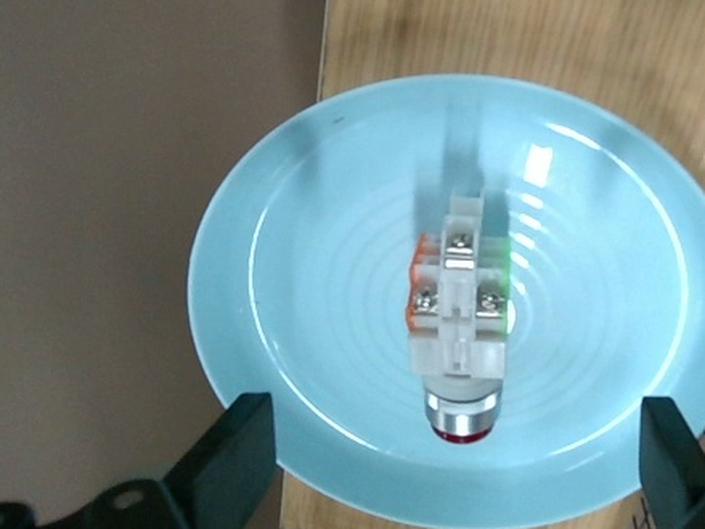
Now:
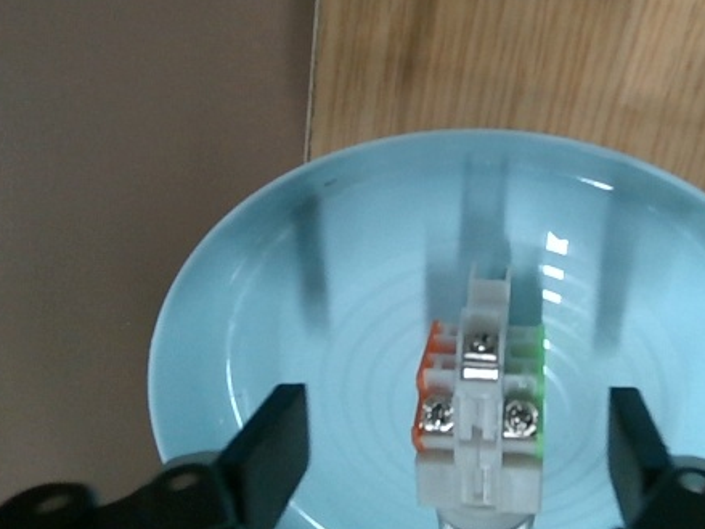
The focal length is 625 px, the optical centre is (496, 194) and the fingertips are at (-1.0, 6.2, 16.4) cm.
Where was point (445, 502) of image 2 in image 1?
[431, 370]
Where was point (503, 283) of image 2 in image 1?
[477, 200]
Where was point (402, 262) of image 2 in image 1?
[396, 187]
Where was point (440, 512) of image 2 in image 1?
[426, 383]
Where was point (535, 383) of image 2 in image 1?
[502, 275]
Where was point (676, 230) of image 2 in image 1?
[616, 161]
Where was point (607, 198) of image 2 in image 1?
[562, 134]
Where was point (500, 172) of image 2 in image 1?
[476, 112]
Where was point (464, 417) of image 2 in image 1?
[447, 298]
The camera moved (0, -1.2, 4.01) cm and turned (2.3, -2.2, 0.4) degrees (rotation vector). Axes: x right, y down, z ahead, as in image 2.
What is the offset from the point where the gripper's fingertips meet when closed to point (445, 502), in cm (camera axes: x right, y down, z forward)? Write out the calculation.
Match in image 1: (431, 370)
Lens distortion: small
Without the rotation = (431, 370) rotated by (-2.3, 2.2, -0.4) degrees = (456, 397)
Disparity in y = 397 - 502 = -105 px
Pixels from centre = 397 - 194 = 203 px
Depth = (focal length · move down - pixels from centre · move ahead) / disparity = (625 · (-1.2) - 203 · 4.01) / (-105) = (-750 - 814.03) / (-105) = -1564.03 / (-105) = 14.9 cm
Right of the camera = (x - centre x) · depth / focal length = (445 - 496) · 14.9 / 625 = -1.2 cm
Down from the camera = (y - centre y) · depth / focal length = (502 - 194) · 14.9 / 625 = 7.3 cm
Offset = (right, down, depth) - fingertips = (-1.2, 7.3, 14.9) - (-1.0, 6.2, 16.4) = (-0.2, 1.1, -1.5) cm
Would closing now pinch that exact spot? maybe
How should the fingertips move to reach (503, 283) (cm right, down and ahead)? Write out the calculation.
Match in image 1: (477, 200)
Lens distortion: small
Without the rotation = (477, 200) rotated by (-2.3, 2.2, -0.4) degrees = (501, 225)
Disparity in y = 225 - 283 = -58 px
Pixels from centre = 225 - 194 = 31 px
Depth = (focal length · move down - pixels from centre · move ahead) / disparity = (625 · (-1.2) - 31 · 4.01) / (-58) = (-750 - 124.31) / (-58) = -874.31 / (-58) = 15.1 cm
Right of the camera = (x - centre x) · depth / focal length = (503 - 496) · 15.1 / 625 = 0.2 cm
Down from the camera = (y - centre y) · depth / focal length = (283 - 194) · 15.1 / 625 = 2.2 cm
Offset = (right, down, depth) - fingertips = (0.2, 2.2, 15.1) - (-1.0, 6.2, 16.4) = (1.2, -4.0, -1.3) cm
Would closing now pinch that exact spot? no
